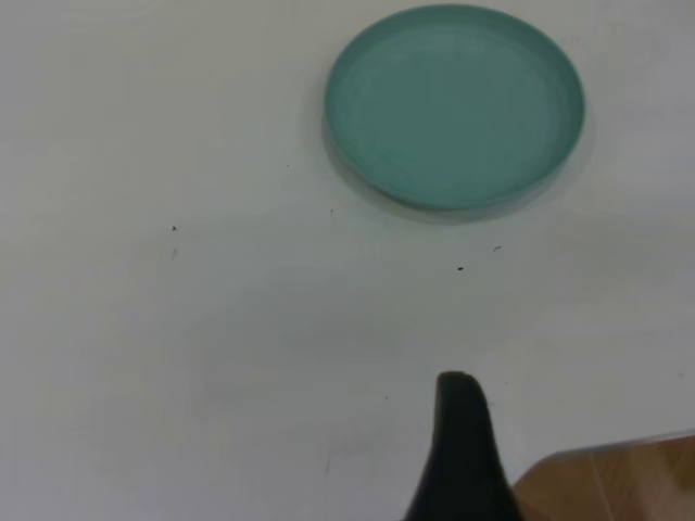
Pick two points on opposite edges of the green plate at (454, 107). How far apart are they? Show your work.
Physical size: about 20.1 cm
Opposite edges: (325, 106), (583, 106)
Apparent size = 583 - 325 = 258 px
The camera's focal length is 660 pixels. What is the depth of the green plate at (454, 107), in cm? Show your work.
Distance from the camera = focal length * physical size / apparent size = 660 * 20.1 / 258 = 51.4 cm
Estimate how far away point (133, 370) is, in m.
0.44
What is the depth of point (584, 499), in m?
0.40
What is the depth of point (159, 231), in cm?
49.1
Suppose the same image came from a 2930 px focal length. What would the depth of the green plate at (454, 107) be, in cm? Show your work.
Distance from the camera = focal length * physical size / apparent size = 2930 * 20.1 / 258 = 228.3 cm
